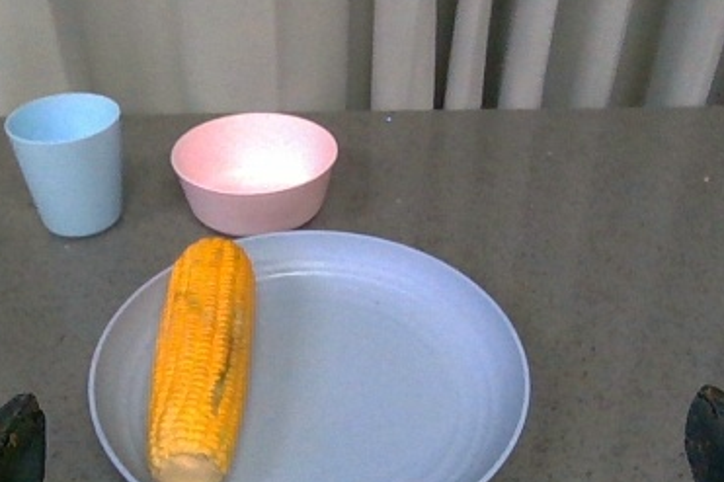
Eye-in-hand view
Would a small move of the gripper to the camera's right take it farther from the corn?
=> Yes.
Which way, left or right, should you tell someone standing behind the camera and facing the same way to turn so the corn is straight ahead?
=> Left.
